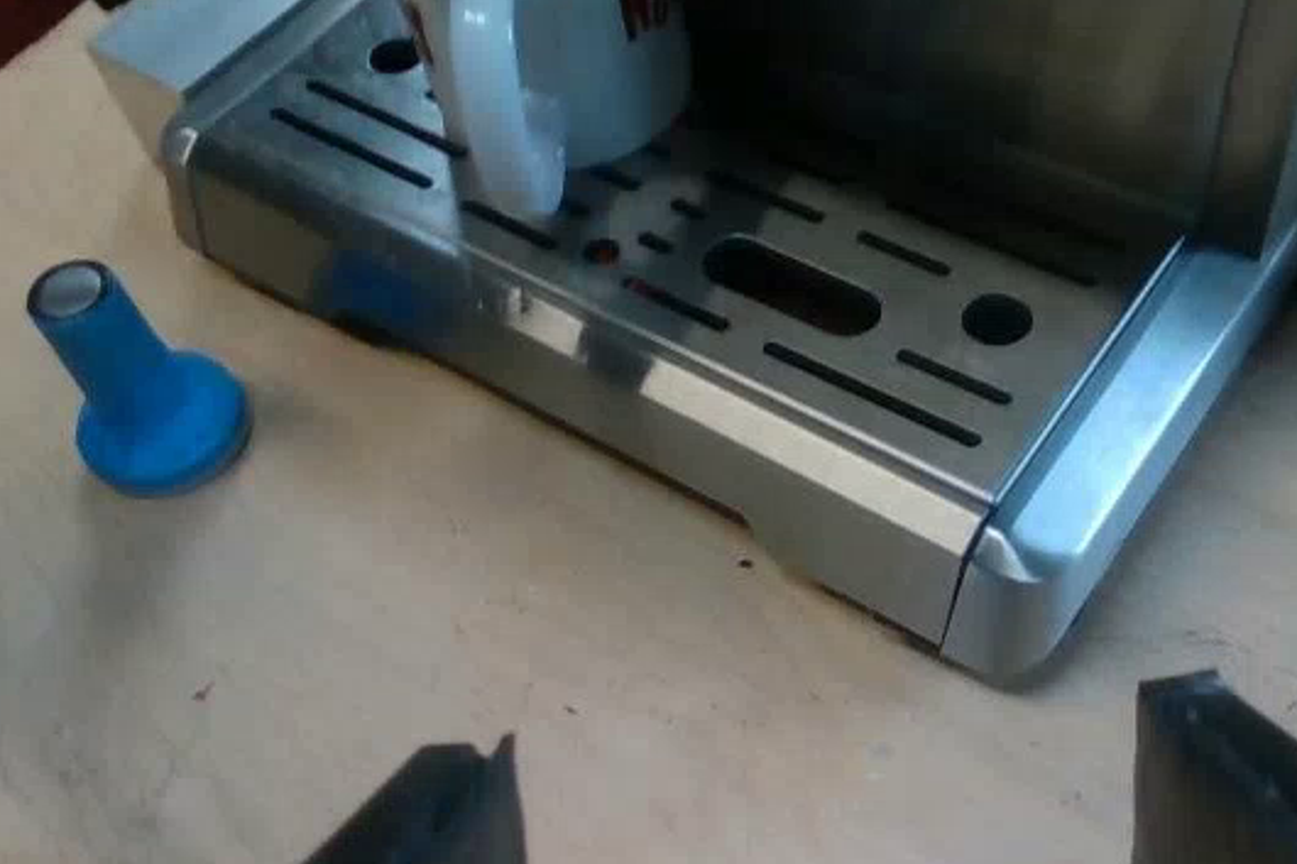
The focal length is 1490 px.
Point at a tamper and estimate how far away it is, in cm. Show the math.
Position in the image: (133, 387)
Endpoints: (26, 308), (219, 471)
Apparent span = sqrt((219 - 26)^2 + (471 - 308)^2) = 253 px
Real span ≈ 7.2 cm
Depth = focal length * real span / apparent span = 1490 * 7.2 / 253 = 42.4 cm
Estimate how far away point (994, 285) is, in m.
0.41
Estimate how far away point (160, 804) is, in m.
0.40
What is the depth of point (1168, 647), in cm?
40.7
